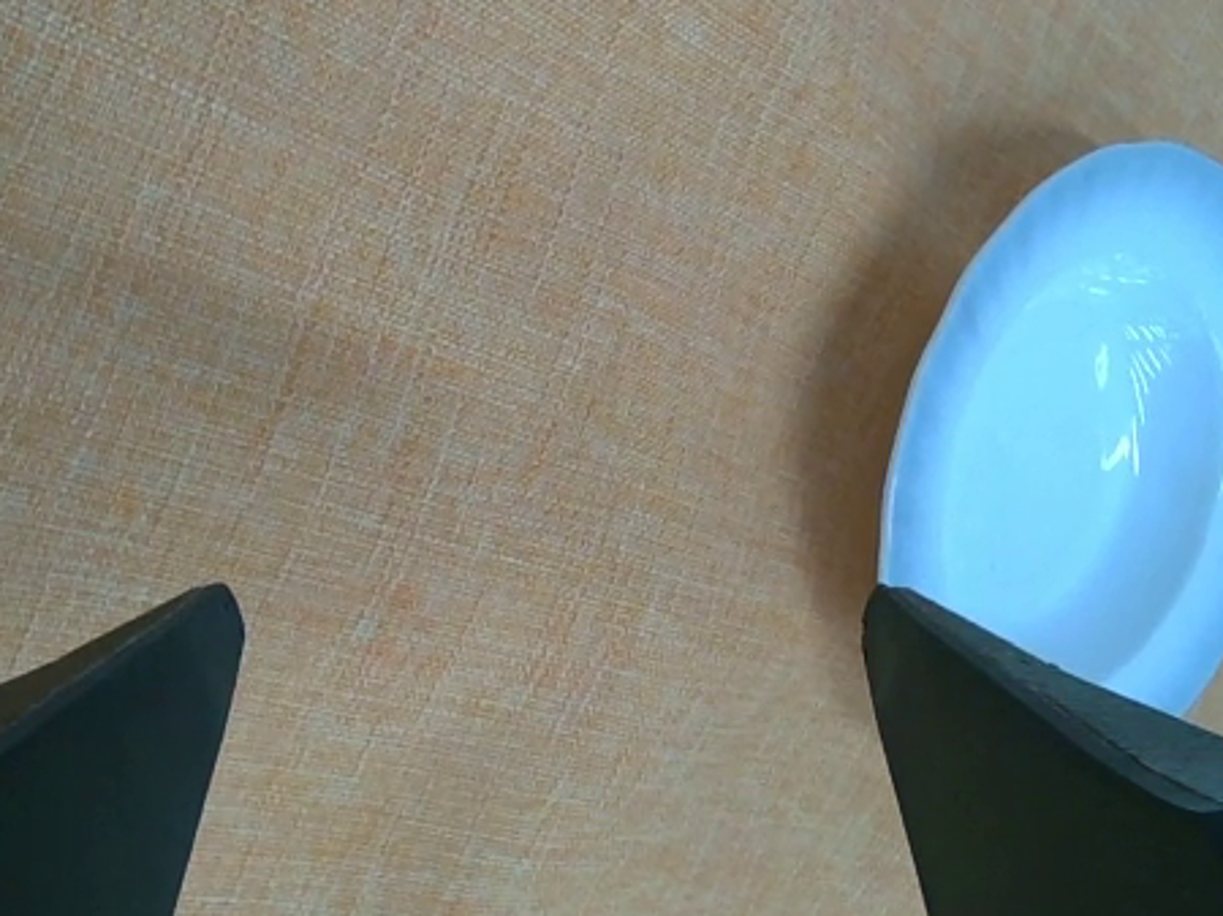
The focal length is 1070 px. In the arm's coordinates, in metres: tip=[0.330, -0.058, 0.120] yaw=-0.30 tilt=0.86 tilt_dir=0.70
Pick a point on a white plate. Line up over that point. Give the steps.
White plate: pixel (1099, 441)
Where the gripper would land: (309, 491)
Error right in the picture: about 0.273 m
Error up in the picture: about -0.009 m (measured parallel to the ground, though from here the point appears above the landing spot)
Picture right, in the arm's axes = (cos(yaw), sin(yaw)) = (cos(-0.30), sin(-0.30)) = (0.955, -0.296)
Picture up, in the arm's axes = (-sin(yaw), cos(yaw)) = (0.296, 0.955)
Move = error right * picture right + error up * picture up = 0.273 * (0.955, -0.296) + (-0.009) * (0.296, 0.955) = (0.258, -0.089) m
Target = tip + move = (0.330, -0.058) + (0.258, -0.089) = (0.588, -0.147) m
Length of the move = sqrt(0.258^2 + (-0.089)^2) = 0.273 m
Lined up before the move (within 0.02 m)? 0.273 >= 0.02, so no
